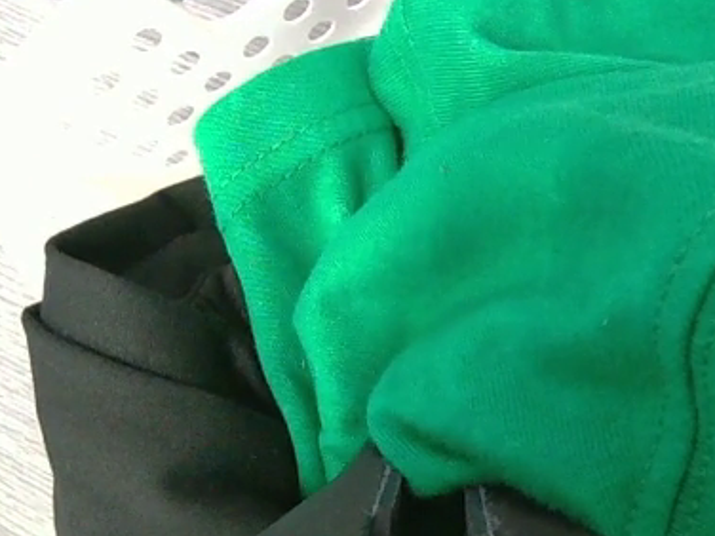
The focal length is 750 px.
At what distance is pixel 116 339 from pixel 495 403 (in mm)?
71

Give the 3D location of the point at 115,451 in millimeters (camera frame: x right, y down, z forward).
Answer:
(-44, 33, 138)

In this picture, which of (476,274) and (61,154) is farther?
(61,154)

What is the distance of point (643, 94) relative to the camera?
103 mm

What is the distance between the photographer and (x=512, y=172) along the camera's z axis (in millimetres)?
106

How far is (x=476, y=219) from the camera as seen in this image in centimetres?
10.9

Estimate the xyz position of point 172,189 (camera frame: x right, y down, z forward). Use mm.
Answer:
(-40, -17, 170)

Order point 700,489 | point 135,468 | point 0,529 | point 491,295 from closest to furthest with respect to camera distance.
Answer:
point 700,489 → point 491,295 → point 135,468 → point 0,529

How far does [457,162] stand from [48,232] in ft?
0.395

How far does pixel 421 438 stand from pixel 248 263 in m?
0.044

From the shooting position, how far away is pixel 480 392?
10.0cm

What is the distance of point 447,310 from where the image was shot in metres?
0.113

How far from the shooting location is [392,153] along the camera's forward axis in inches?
5.02

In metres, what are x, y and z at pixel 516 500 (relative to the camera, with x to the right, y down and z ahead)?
(0.021, 0.031, 0.094)

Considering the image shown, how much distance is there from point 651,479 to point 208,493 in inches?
3.18

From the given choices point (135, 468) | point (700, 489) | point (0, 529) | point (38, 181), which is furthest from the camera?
point (0, 529)

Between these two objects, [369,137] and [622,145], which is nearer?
[622,145]

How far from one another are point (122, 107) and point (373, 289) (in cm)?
11.4

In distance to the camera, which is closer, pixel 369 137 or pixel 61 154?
pixel 369 137

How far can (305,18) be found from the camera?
21.1cm

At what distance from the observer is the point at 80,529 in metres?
0.145

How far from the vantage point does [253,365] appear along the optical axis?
0.140 m
